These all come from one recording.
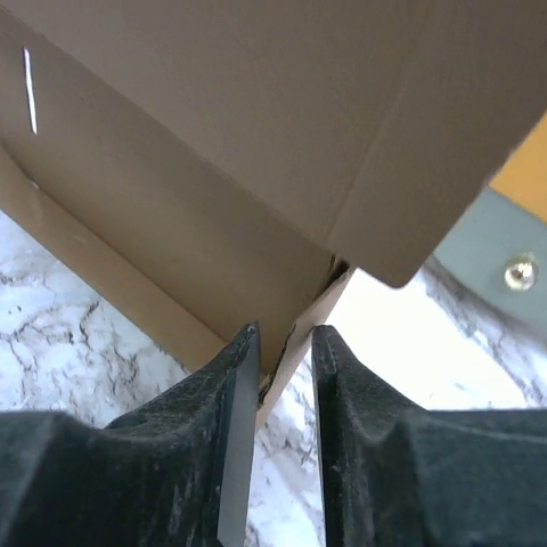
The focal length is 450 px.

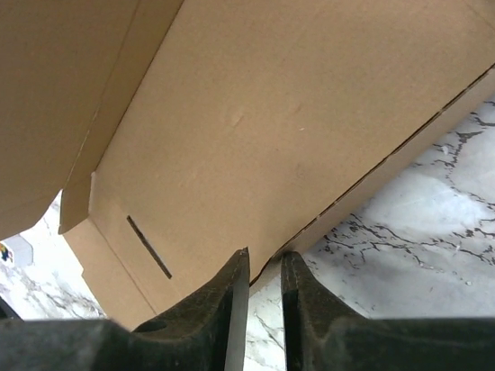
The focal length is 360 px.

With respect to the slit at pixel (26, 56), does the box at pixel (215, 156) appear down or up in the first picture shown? down
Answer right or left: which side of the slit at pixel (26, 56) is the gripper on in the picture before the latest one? right
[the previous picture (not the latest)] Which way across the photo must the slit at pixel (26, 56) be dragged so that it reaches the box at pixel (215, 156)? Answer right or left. right
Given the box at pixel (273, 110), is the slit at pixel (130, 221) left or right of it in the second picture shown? left
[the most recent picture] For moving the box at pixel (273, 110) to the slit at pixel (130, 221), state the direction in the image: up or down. down
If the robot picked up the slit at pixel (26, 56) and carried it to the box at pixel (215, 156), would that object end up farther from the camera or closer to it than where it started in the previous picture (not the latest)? closer
